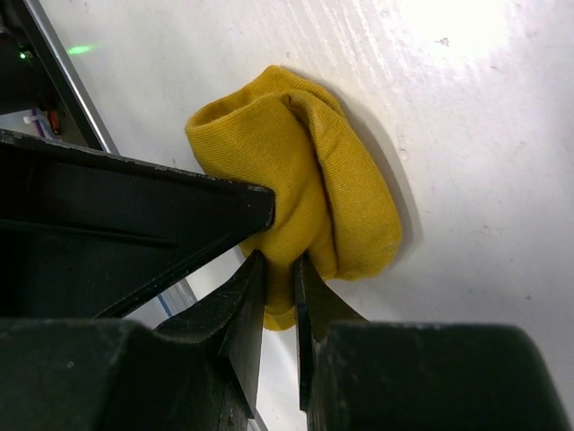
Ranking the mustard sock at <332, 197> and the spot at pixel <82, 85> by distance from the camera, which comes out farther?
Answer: The spot at pixel <82, 85>.
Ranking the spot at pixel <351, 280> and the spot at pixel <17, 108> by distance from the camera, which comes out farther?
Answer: The spot at pixel <17, 108>.
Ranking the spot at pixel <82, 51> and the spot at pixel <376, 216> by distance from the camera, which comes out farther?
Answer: The spot at pixel <82, 51>.
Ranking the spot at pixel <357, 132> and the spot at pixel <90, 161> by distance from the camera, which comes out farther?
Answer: The spot at pixel <357, 132>.
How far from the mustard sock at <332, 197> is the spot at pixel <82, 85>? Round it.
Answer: Approximately 26 cm.
